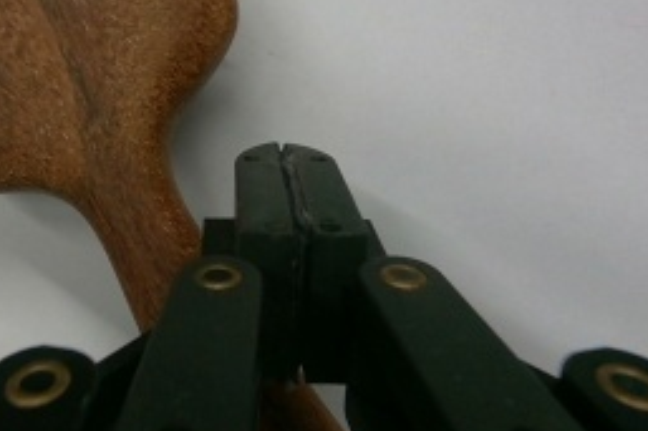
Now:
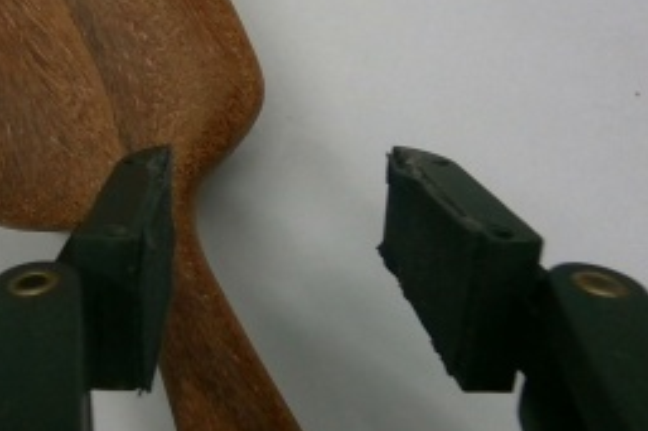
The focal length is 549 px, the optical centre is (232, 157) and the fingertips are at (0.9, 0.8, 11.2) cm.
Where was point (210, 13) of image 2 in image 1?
out of view
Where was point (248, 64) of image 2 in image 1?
out of view
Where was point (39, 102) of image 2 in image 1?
out of view
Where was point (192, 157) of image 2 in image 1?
[160, 88]
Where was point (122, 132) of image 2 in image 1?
[71, 64]
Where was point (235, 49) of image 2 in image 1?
out of view
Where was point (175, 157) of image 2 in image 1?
[139, 90]
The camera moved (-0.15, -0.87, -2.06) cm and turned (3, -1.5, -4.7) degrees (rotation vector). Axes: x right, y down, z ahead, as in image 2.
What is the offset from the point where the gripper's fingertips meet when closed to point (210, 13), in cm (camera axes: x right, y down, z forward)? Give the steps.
Match in image 1: out of view, so can't triangulate
Depth ≈ 14.0 cm
Right of the camera = (x - centre x) × depth / focal length = (210 - 232) × 14.0 / 549 = -0.6 cm
Down from the camera = (y - centre y) × depth / focal length = (13 - 157) × 14.0 / 549 = -3.7 cm
Offset = (right, down, depth) - fingertips = (-0.6, -3.7, 14.0) - (0.9, 0.8, 11.2) = (-1.5, -4.5, 2.8) cm
Between the fingers? no
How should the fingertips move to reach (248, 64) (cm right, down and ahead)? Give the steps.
Match in image 1: out of view, so can't triangulate
Depth ≈ 14.0 cm
Right of the camera = (x - centre x) × depth / focal length = (248 - 232) × 14.0 / 549 = 0.4 cm
Down from the camera = (y - centre y) × depth / focal length = (64 - 157) × 14.0 / 549 = -2.4 cm
Offset = (right, down, depth) - fingertips = (0.4, -2.4, 14.0) - (0.9, 0.8, 11.2) = (-0.5, -3.2, 2.8) cm
Between the fingers? no
